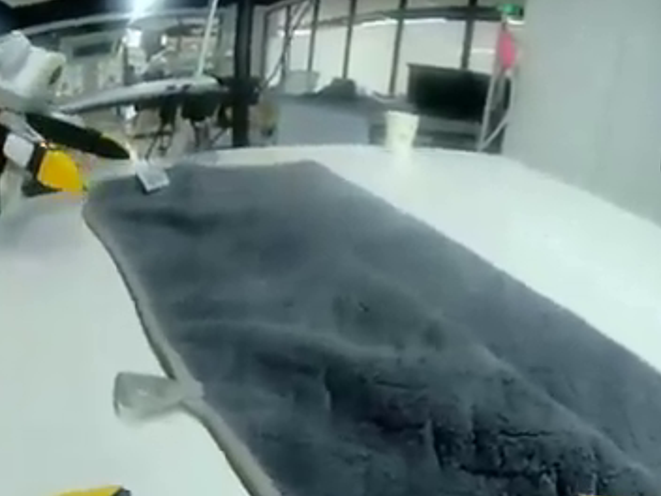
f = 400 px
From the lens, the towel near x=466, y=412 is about 0.16 metres away.
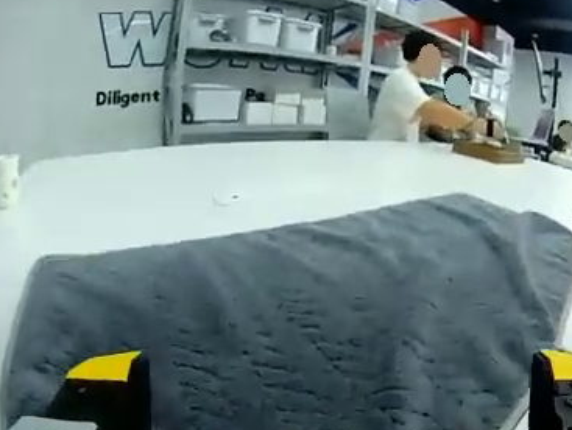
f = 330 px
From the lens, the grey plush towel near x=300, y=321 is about 0.24 metres away.
